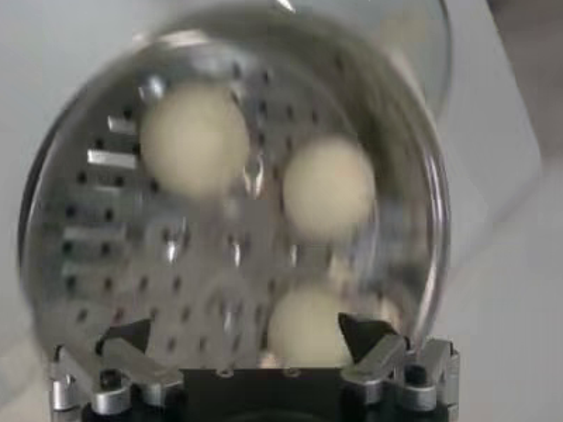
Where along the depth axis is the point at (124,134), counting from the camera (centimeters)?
29.9 centimeters

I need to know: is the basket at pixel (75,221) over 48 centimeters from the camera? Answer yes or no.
no

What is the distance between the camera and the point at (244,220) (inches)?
13.8 inches

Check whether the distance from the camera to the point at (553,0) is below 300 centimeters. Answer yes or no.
yes

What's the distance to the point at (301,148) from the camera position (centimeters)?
36.3 centimeters

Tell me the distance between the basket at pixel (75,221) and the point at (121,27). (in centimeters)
23.6 centimeters

